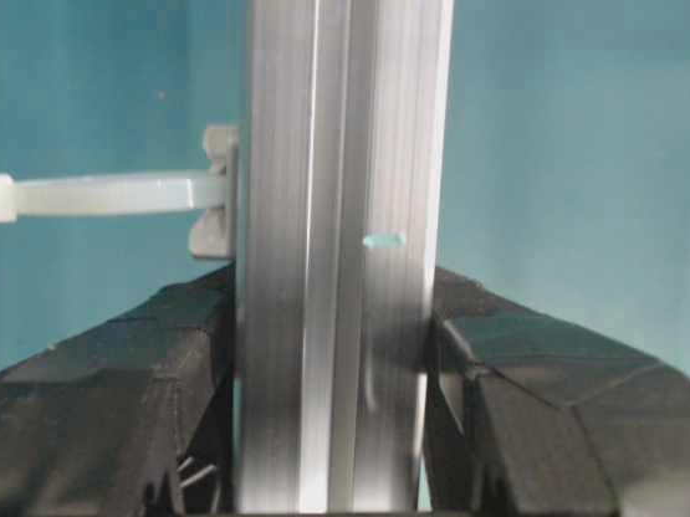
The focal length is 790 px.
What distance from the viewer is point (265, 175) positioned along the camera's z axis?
0.368 feet

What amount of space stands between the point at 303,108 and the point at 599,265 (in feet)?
0.96

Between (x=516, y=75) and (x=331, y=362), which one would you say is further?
(x=516, y=75)

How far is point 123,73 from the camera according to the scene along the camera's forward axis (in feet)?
1.12

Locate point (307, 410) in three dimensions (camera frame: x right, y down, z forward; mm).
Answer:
(-6, 23, 119)

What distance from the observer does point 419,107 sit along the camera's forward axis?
4.42 inches

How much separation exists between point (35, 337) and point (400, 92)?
315 millimetres

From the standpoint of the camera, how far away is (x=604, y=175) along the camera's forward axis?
0.36 meters

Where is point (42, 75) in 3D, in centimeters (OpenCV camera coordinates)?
(-13.2, -8.0, 34.1)

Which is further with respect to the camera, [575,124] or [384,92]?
[575,124]

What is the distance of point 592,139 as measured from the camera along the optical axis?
1.168 feet

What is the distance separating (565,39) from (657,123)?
5.7 centimetres

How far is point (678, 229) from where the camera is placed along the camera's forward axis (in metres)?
0.37

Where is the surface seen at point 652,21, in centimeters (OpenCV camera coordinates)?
(13.3, -10.2, 34.1)

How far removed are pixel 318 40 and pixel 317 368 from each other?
4.8 centimetres

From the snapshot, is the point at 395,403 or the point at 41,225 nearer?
the point at 395,403

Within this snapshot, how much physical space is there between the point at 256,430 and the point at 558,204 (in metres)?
0.28

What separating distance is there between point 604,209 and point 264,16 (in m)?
0.29

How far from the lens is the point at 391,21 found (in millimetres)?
110

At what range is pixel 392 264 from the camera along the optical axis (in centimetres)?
11.6

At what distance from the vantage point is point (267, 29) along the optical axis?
0.11 m
